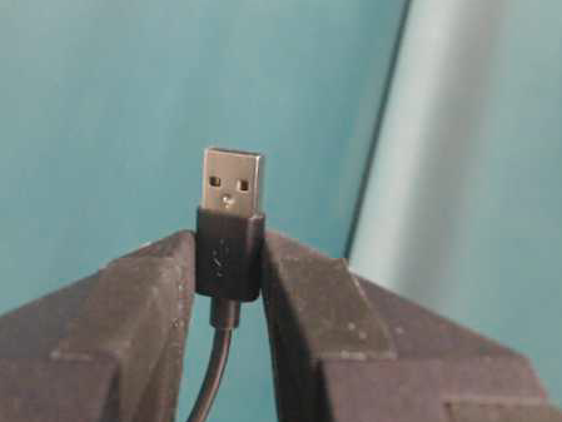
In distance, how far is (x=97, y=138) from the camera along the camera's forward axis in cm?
34.3

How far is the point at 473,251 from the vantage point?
62.3 cm

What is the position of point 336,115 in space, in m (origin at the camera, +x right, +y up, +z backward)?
(0.037, 0.064, -0.554)

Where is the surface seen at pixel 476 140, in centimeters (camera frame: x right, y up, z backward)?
(14.8, 5.3, -63.2)

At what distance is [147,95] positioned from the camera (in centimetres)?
36.8

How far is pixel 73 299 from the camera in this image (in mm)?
96

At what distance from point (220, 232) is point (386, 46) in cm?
47.6

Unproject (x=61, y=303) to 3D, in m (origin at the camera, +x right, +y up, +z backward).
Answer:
(-0.026, -0.011, -0.094)

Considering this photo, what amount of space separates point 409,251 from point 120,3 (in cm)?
36.1

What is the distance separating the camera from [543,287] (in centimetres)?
60.2

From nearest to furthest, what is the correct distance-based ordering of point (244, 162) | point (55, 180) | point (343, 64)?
point (244, 162), point (55, 180), point (343, 64)

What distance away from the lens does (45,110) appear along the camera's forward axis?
0.313 meters

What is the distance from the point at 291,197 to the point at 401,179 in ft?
0.499

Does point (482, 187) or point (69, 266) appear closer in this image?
point (69, 266)

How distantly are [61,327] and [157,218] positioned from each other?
311mm

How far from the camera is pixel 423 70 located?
64.4 centimetres

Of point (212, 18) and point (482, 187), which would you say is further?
point (482, 187)

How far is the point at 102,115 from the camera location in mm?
343

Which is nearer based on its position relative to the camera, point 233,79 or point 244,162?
point 244,162

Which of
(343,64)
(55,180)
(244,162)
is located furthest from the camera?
(343,64)

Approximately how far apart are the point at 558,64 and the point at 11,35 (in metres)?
0.451

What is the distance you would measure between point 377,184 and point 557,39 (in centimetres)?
17.0

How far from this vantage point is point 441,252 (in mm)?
631
